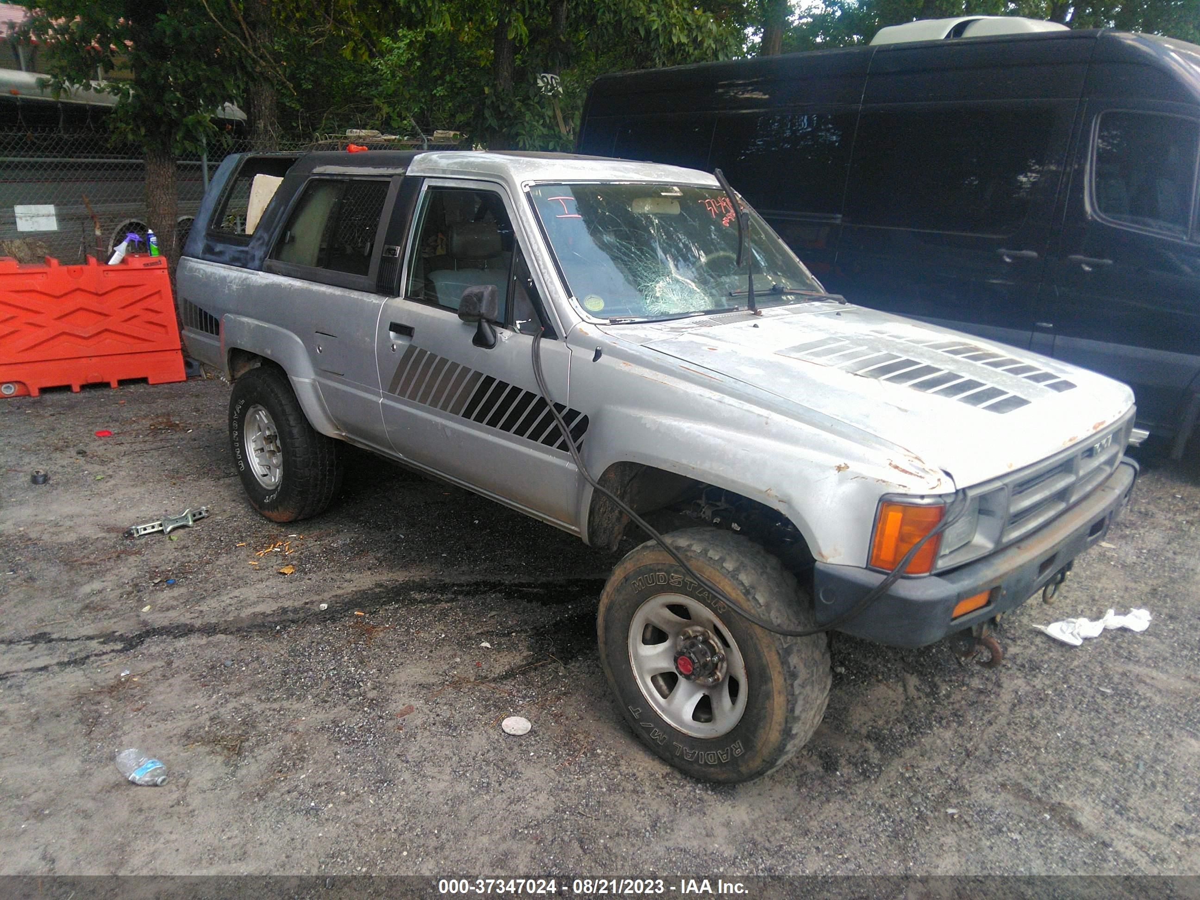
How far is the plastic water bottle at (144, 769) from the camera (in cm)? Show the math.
Edge pixels: (116, 756), (166, 781)
True size ≈ 18.6 cm
Apparent size = √((166 − 116)² + (781 − 756)²) = 56 px
Focal length ≈ 870 px
Distance = focal length × true size ÷ apparent size = 870 × 18.6 ÷ 56 = 289.0 cm
